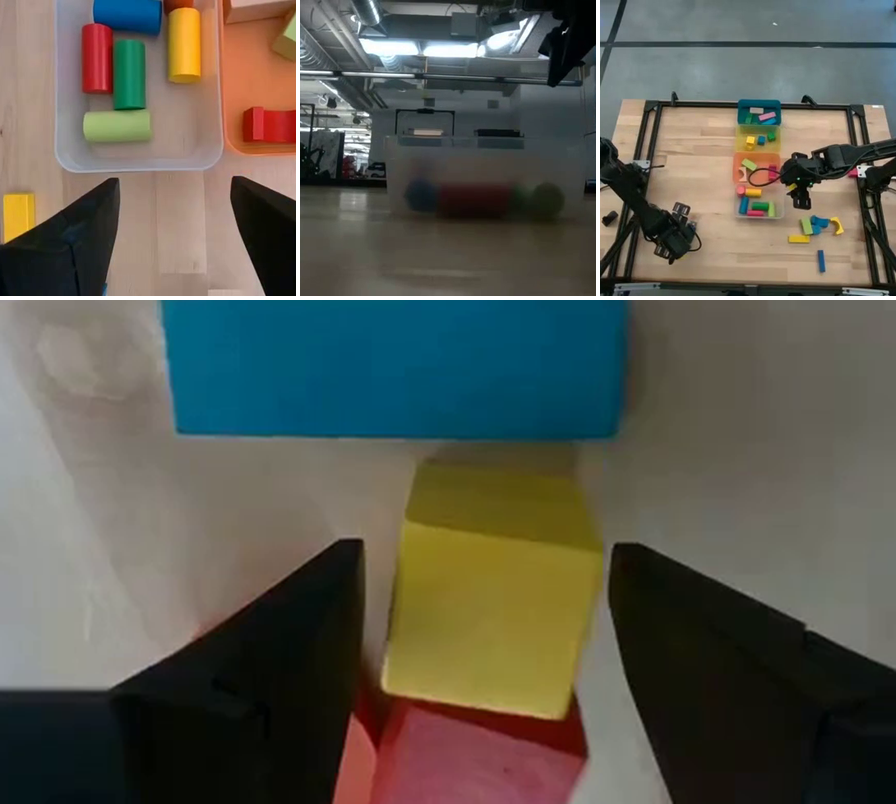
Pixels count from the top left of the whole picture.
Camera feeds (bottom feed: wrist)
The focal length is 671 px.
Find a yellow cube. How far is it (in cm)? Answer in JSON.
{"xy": [494, 590], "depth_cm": 10.3}
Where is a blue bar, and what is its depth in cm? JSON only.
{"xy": [395, 360], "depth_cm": 11.3}
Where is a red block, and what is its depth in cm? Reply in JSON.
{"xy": [467, 755], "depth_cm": 11.2}
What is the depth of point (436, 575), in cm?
10.3
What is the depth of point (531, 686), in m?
0.106
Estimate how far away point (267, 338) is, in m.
0.114
